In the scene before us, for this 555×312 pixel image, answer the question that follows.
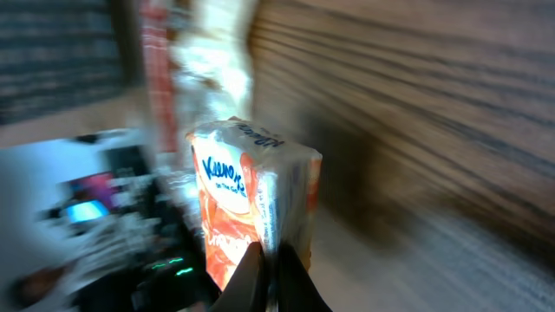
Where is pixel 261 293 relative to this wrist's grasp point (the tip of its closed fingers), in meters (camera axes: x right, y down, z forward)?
(-0.003, 0.001, -0.023)

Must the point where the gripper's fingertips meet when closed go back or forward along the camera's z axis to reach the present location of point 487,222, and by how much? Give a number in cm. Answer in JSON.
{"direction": "back", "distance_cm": 1.9}

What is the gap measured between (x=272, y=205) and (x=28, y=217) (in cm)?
372.6

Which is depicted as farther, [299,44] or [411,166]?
[299,44]

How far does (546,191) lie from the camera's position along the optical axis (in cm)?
6.4

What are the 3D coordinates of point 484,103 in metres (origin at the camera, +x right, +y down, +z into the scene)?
(0.053, -0.013, 0.070)

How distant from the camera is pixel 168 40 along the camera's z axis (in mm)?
189

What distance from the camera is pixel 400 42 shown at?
85 mm

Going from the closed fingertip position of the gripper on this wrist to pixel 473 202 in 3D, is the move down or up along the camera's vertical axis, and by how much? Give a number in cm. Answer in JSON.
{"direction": "up", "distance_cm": 2.1}

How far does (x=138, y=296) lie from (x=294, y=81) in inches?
14.68

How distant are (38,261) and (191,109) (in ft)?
11.39

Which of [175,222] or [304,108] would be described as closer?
[304,108]

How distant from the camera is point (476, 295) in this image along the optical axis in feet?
0.28

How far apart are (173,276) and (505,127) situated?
1.393 feet

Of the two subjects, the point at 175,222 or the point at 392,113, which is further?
the point at 175,222

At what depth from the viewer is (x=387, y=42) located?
0.09m

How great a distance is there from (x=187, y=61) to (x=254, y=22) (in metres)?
0.05

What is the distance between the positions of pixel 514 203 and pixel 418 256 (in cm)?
3.9

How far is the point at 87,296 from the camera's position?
0.35 metres

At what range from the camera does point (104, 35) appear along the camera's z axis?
1.378 ft

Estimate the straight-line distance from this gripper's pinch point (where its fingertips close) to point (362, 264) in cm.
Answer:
5.2

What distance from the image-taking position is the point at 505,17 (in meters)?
0.06

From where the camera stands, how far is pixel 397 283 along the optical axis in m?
0.11

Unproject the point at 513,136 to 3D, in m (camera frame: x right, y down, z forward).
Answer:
(0.057, -0.004, 0.067)

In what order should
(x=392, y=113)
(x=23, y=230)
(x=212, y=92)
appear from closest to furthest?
(x=392, y=113) → (x=212, y=92) → (x=23, y=230)

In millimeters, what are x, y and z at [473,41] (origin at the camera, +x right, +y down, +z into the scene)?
(49, -28, 69)

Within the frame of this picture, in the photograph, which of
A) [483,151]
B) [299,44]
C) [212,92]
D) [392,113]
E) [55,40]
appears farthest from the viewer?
[55,40]
